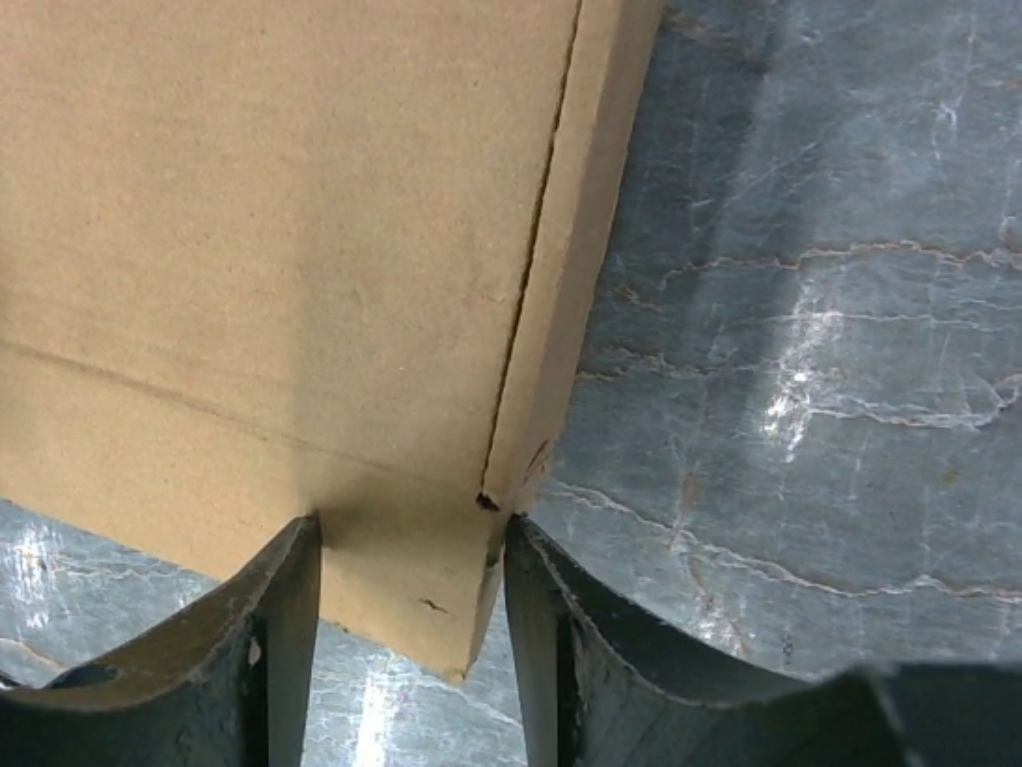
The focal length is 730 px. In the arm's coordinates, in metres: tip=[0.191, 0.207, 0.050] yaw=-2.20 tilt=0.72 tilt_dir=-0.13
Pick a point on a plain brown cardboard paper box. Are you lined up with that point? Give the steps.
Plain brown cardboard paper box: at (241, 265)
Spot straight below the gripper: (410, 538)
Offset right in the image ≈ -0.027 m
Offset up in the image ≈ 0.054 m
Image right, in the arm's axes = (cos(yaw), sin(yaw)) = (cos(-2.20), sin(-2.20)) = (-0.589, -0.808)
Image up, in the arm's axes = (-sin(yaw), cos(yaw)) = (0.808, -0.589)
Move = offset right × image right + offset up × image up = -0.027 × (-0.589, -0.808) + 0.054 × (0.808, -0.589) = (0.060, -0.010) m
Target = tip + move = (0.191, 0.207) + (0.060, -0.010) = (0.251, 0.197) m
Distance to move = √(0.060² + (-0.010)²) = 0.061 m
Lined up (within 0.02 m)? 0.061 ≥ 0.02, so no
